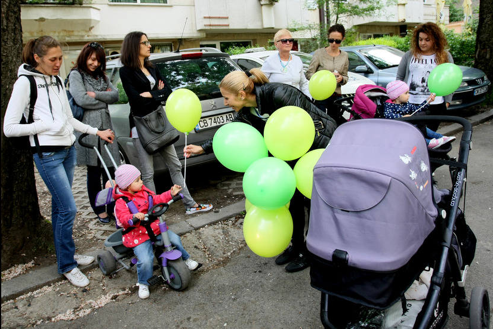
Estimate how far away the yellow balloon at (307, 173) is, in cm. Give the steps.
Endpoints: (322, 148), (307, 198)
Real size ≈ 35.8 cm
Apparent size = √((322 - 307)² + (198 - 148)²) = 52 px
Focal length ≈ 400 px
Depth = focal length · real size / apparent size = 400 · 35.8 / 52 = 275.4 cm
